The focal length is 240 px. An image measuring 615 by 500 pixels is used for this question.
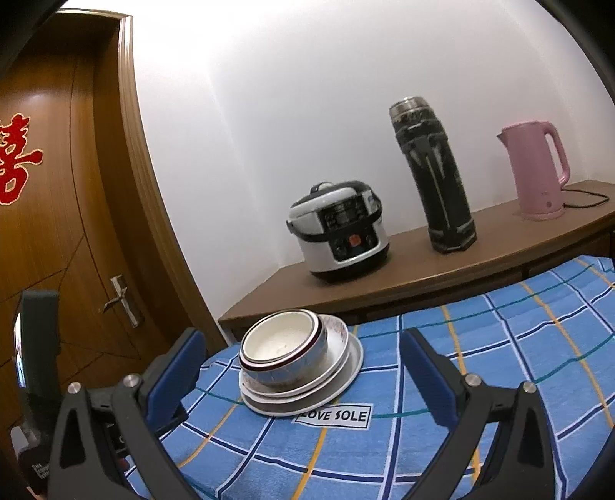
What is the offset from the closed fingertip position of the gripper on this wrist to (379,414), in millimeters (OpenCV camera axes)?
(86, 129, 81)

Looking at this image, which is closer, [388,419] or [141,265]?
[388,419]

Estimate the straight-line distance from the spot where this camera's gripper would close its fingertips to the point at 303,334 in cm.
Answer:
19.7

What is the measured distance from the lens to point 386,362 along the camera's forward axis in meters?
0.28

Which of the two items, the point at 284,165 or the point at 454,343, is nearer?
the point at 454,343

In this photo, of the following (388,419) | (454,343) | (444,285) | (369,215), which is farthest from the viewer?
(369,215)

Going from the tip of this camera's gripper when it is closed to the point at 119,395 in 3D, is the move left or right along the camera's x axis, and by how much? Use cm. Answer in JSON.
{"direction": "left", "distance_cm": 6.4}

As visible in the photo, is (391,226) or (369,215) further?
(391,226)

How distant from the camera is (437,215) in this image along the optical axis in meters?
0.41

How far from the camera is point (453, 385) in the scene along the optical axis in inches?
2.39

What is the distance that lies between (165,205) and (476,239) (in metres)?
0.74

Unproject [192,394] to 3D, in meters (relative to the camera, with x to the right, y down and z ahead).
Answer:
(-0.199, 0.241, 0.354)

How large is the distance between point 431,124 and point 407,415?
477mm

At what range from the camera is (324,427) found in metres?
0.22

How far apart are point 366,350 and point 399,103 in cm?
47.9

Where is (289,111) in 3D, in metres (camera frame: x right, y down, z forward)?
(-0.040, -0.546, 0.724)

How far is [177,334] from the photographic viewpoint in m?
0.56

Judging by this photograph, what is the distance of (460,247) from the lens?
39.7 centimetres

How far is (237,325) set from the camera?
571mm

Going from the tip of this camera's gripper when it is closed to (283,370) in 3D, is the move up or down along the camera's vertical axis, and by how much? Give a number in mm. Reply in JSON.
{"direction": "down", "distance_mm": 86}

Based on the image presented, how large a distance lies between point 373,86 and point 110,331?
108.9 centimetres

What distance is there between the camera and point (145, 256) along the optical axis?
1.675ft

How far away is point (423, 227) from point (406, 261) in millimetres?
274

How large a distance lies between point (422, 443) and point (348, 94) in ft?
2.89

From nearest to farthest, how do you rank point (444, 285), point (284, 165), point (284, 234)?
point (444, 285), point (284, 165), point (284, 234)

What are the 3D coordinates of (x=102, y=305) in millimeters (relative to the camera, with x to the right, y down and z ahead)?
(-538, 115, 468)

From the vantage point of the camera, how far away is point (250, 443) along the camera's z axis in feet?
0.73
